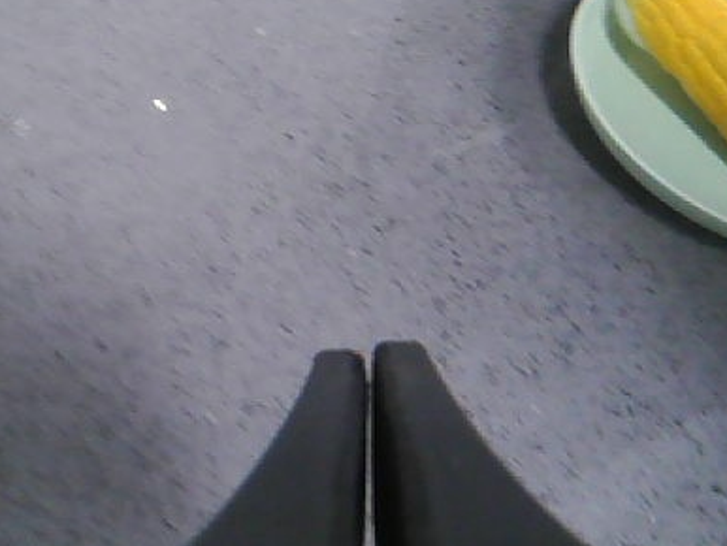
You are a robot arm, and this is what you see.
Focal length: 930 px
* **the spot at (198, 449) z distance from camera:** 31 cm
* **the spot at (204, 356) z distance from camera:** 33 cm
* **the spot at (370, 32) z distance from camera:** 44 cm
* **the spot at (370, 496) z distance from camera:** 11 cm
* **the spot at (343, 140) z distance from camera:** 40 cm
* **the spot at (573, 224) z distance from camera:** 39 cm
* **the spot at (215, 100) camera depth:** 40 cm
